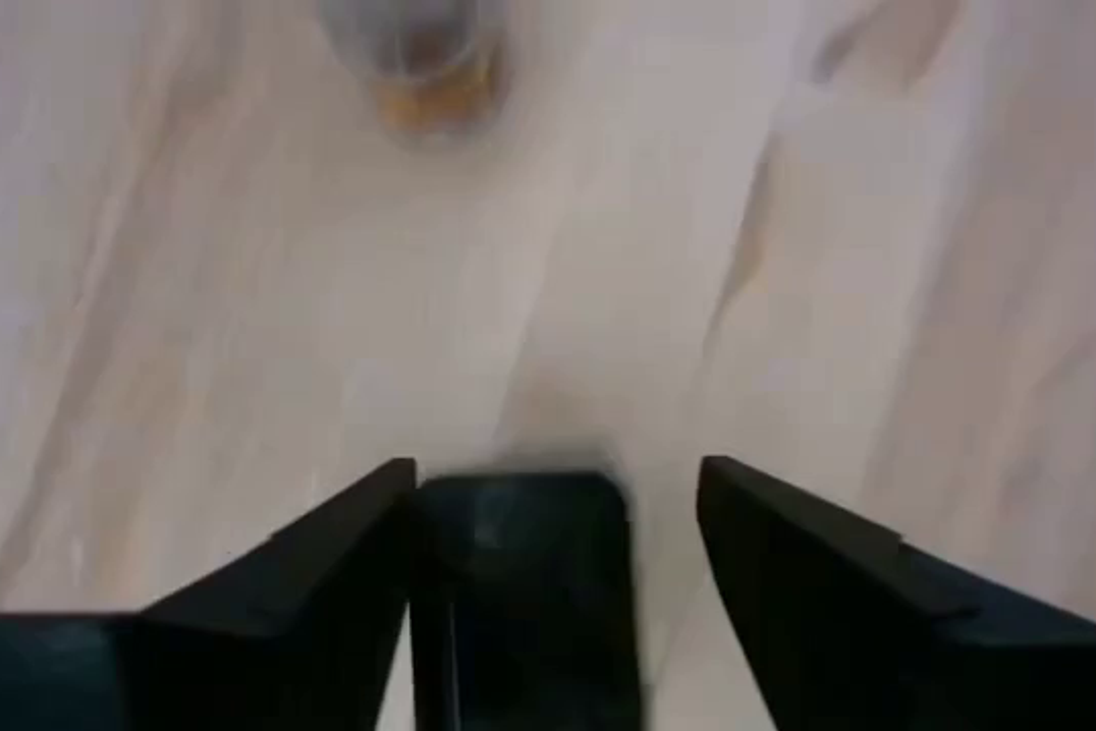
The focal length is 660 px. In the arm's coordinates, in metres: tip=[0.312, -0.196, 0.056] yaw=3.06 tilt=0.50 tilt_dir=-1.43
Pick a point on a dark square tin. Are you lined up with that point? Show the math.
Dark square tin: pixel (524, 591)
Where the gripper would land: (541, 488)
Gap right in the picture ≈ -0.001 m
Gap up in the picture ≈ -0.012 m
Picture right, in the arm's axes = (cos(yaw), sin(yaw)) = (cos(3.06), sin(3.06)) = (-0.997, 0.082)
Picture up, in the arm's axes = (-sin(yaw), cos(yaw)) = (-0.082, -0.997)
Move = gap right × picture right + gap up × picture up = -0.001 × (-0.997, 0.082) + (-0.012) × (-0.082, -0.997) = (0.002, 0.012) m
New position = tip + move = (0.312, -0.196) + (0.002, 0.012) = (0.314, -0.184) m
Distance to move = √(0.002² + 0.012²) = 0.012 m
Lined up (within 0.02 m)? 0.012 < 0.02, so yes
